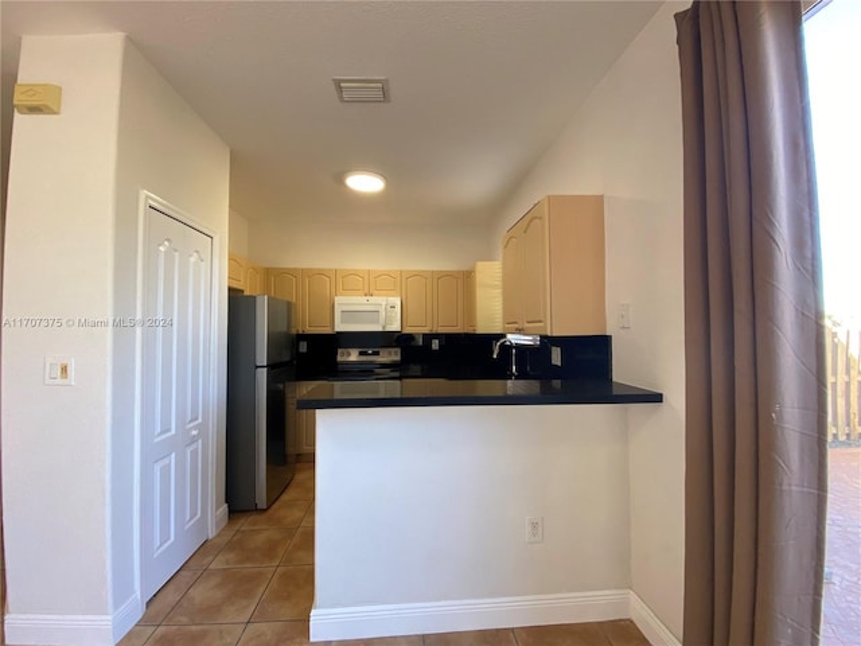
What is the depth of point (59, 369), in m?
1.515
